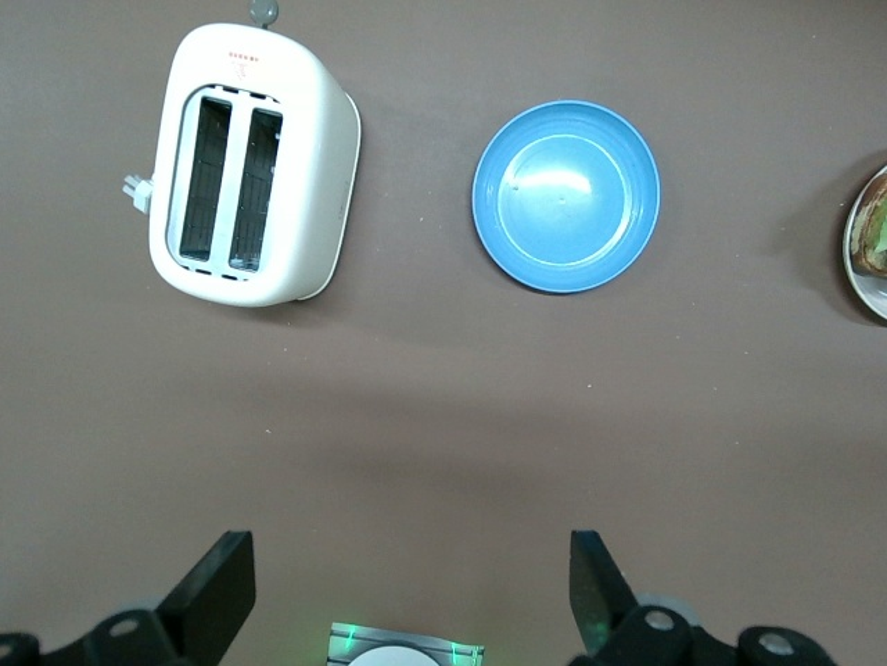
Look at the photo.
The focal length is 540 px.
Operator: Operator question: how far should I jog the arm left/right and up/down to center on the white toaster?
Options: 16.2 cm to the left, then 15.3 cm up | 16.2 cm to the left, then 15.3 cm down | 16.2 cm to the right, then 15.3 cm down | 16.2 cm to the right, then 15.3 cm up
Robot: 16.2 cm to the left, then 15.3 cm up
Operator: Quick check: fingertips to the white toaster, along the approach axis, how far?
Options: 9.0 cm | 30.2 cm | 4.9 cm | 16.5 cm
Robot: 30.2 cm
